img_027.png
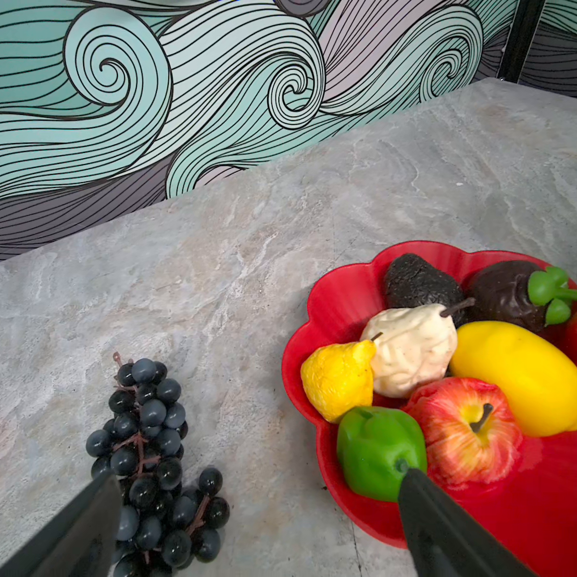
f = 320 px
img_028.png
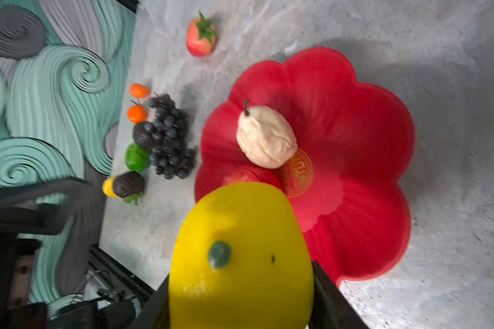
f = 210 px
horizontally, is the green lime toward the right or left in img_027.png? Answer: right
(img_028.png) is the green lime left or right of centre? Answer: left
